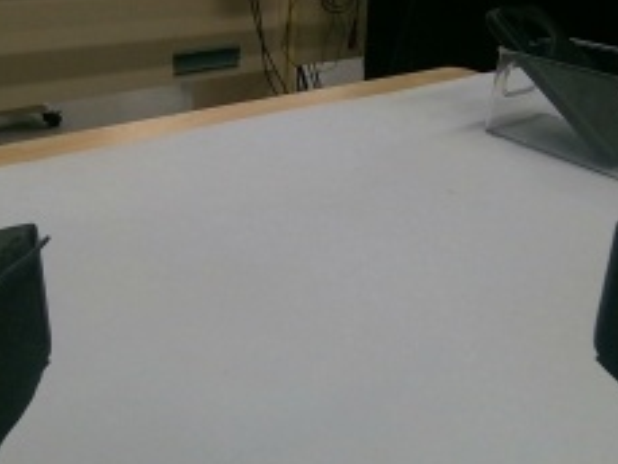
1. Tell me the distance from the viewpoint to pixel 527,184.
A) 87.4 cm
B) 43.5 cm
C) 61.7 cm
B) 43.5 cm
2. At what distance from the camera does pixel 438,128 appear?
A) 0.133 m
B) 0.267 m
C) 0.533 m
C) 0.533 m
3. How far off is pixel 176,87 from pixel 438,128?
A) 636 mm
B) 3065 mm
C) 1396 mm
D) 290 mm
C) 1396 mm
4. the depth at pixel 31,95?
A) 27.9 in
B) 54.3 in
B) 54.3 in
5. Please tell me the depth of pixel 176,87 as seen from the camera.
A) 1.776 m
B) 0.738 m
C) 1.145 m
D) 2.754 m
A) 1.776 m
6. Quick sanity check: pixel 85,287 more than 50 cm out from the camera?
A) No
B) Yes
A) No
